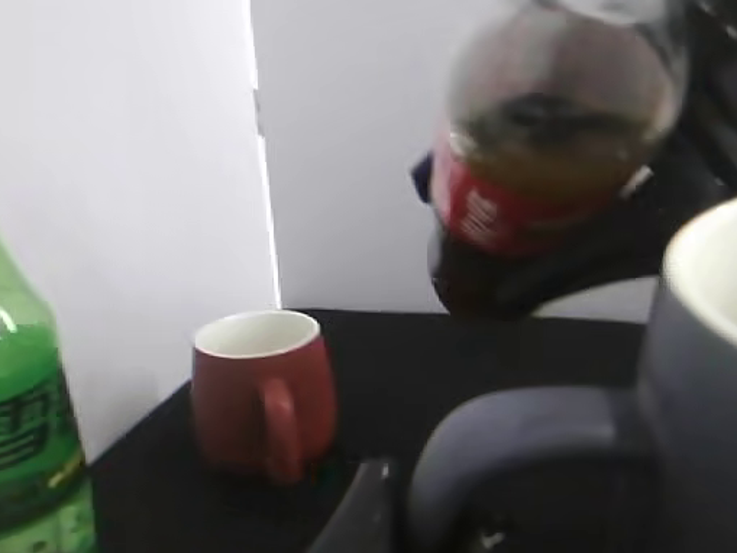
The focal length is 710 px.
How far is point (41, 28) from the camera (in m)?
0.412
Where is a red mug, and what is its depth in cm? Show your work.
Position in the image: (264, 391)
Edges: (191, 397), (335, 397)
Size in the image = 335 - 191 = 144 px
Real size ~ 8.9 cm
Distance = focal length * real size / size in the image = 710 * 8.9 / 144 = 43.9 cm
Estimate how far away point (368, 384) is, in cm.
56.0
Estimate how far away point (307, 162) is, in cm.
68.7
